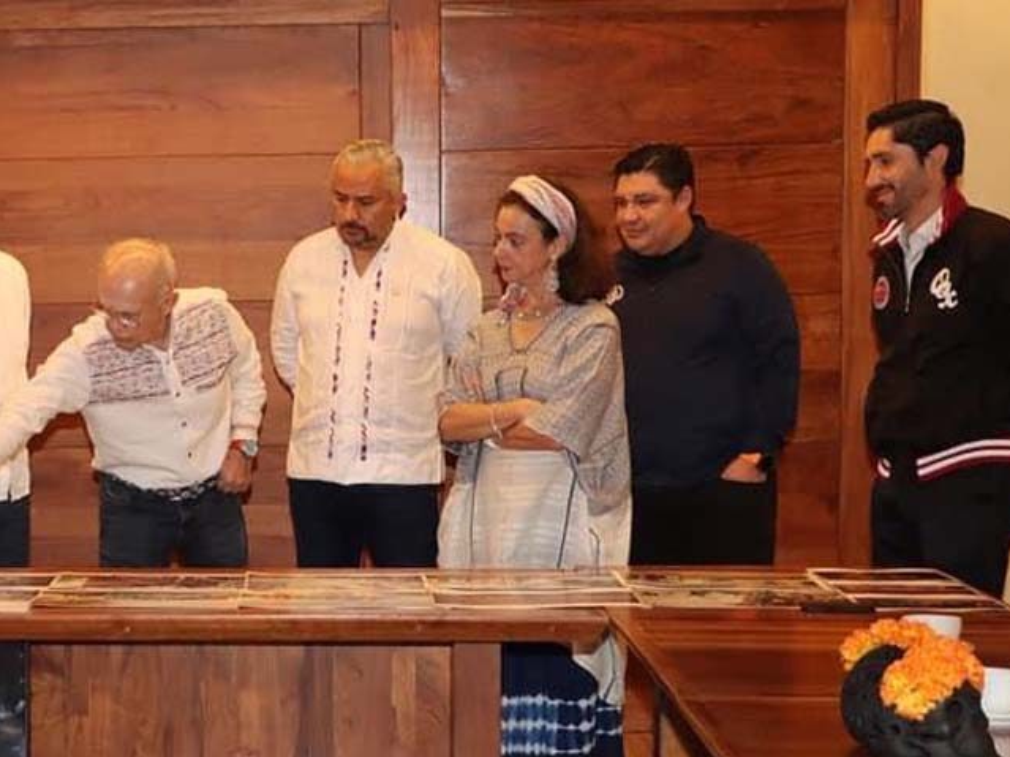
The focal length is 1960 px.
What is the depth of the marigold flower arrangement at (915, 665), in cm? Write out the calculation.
Opposite edges: (842, 667), (983, 668)
True size ~ 16.0 cm
Size in the image = sqrt((983 - 842)**2 + (668 - 667)**2) = 141 px
Depth = focal length * true size / size in the image = 1960 * 16.0 / 141 = 222.4 cm
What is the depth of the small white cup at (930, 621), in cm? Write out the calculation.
Opposite edges: (902, 618), (962, 628)
True size ~ 8.6 cm
Size in the image = sqrt((962 - 902)**2 + (628 - 618)**2) = 61 px
Depth = focal length * true size / size in the image = 1960 * 8.6 / 61 = 276.3 cm
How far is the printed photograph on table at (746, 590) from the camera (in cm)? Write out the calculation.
Opposite edges: (629, 590), (836, 591)
True size ~ 36.7 cm
Size in the image = sqrt((836 - 629)**2 + (591 - 590)**2) = 207 px
Depth = focal length * true size / size in the image = 1960 * 36.7 / 207 = 347.5 cm
